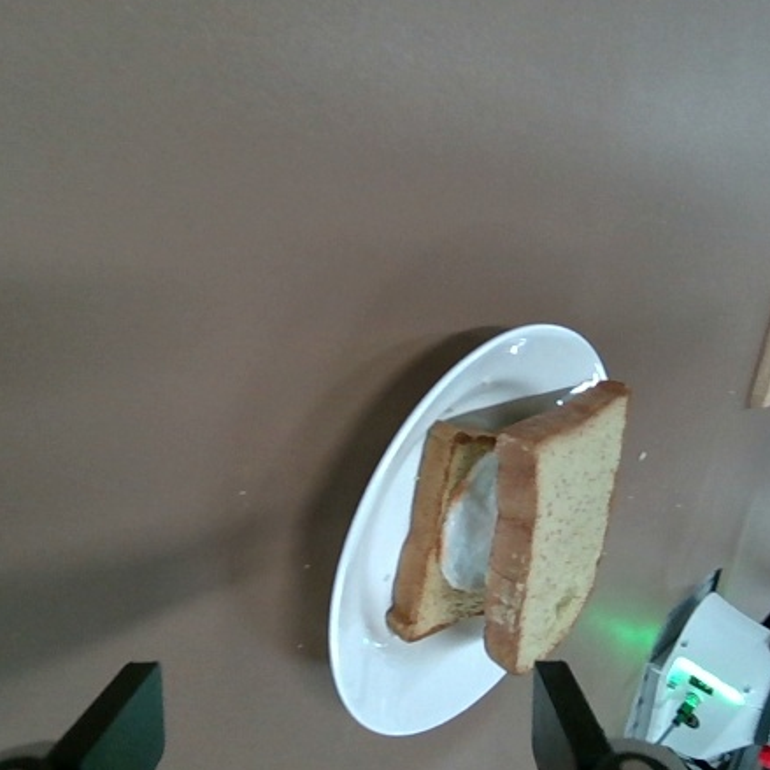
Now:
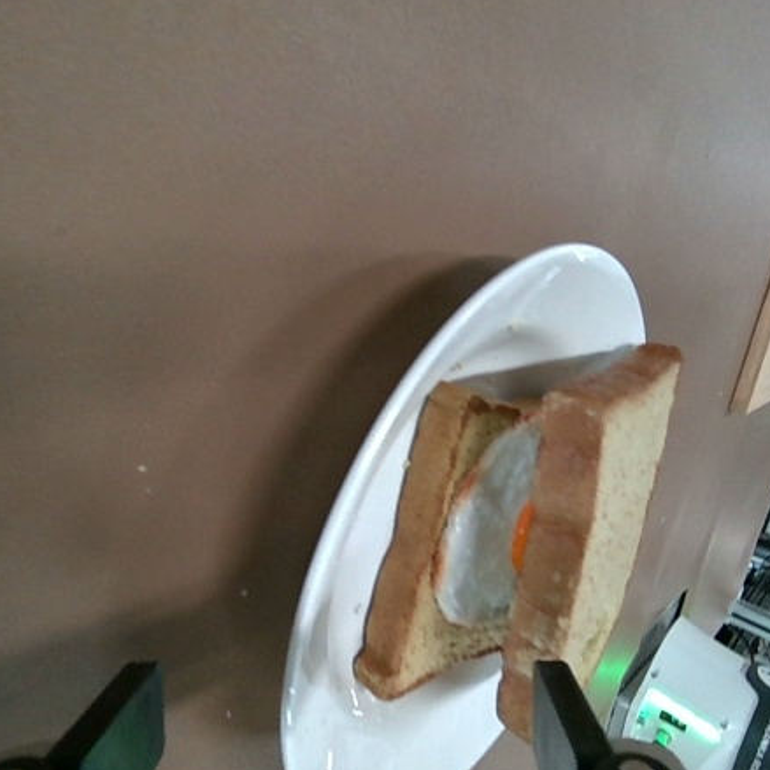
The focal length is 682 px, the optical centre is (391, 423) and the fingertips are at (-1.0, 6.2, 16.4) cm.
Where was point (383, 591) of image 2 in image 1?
[404, 566]
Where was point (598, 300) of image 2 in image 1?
[561, 355]
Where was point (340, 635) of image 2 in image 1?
[374, 596]
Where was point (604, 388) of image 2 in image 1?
[540, 428]
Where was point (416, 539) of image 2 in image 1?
[424, 530]
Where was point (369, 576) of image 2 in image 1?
[393, 555]
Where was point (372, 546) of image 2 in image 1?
[394, 535]
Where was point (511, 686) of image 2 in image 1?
[492, 632]
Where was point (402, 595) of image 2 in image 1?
[416, 569]
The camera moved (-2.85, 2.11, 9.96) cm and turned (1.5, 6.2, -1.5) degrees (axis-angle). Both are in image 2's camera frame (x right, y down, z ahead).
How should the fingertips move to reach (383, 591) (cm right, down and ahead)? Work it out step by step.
Match in image 1: (404, 566)
Lens distortion: small
With the camera's turn undone = (404, 566) rotated by (-1.5, -6.2, 1.5) degrees = (326, 585)
Parallax in x = 326 − 383 = -57 px
Pixels from centre = 326 − 391 = -65 px
Depth = (focal length × move right − pixels from centre × move ahead) ÷ parallax = (682 × (-2.85) − (-65) × 9.96) ÷ (-57) = (-1943.7 − (-647.4)) ÷ (-57) = -1296.3 ÷ (-57) = 22.7 cm
Right of the camera = (x − centre x) × depth ÷ focal length = (383 − 391) × 22.7 ÷ 682 = -0.3 cm
Down from the camera = (y − centre y) × depth ÷ focal length = (591 − 423) × 22.7 ÷ 682 = 5.6 cm
Offset = (right, down, depth) − fingertips = (-0.3, 5.6, 22.7) − (-1.0, 6.2, 16.4) = (0.7, -0.6, 6.3) cm
Is that point where the fingertips would close? no
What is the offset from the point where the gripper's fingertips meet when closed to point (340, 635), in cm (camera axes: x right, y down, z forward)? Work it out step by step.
Match in image 1: (374, 596)
Lens distortion: small
With the camera's turn undone = (374, 596) rotated by (-1.5, -6.2, 1.5) degrees = (294, 615)
Parallax in x = 294 − 340 = -46 px
Pixels from centre = 294 − 391 = -97 px
Depth = (focal length × move right − pixels from centre × move ahead) ÷ parallax = (682 × (-2.85) − (-97) × 9.96) ÷ (-46) = (-1943.7 − (-966.12)) ÷ (-46) = -977.58 ÷ (-46) = 21.3 cm
Right of the camera = (x − centre x) × depth ÷ focal length = (340 − 391) × 21.3 ÷ 682 = -1.6 cm
Down from the camera = (y − centre y) × depth ÷ focal length = (635 − 423) × 21.3 ÷ 682 = 6.6 cm
Offset = (right, down, depth) − fingertips = (-1.6, 6.6, 21.3) − (-1.0, 6.2, 16.4) = (-0.6, 0.4, 4.9) cm
Is that point where the fingertips would close? no
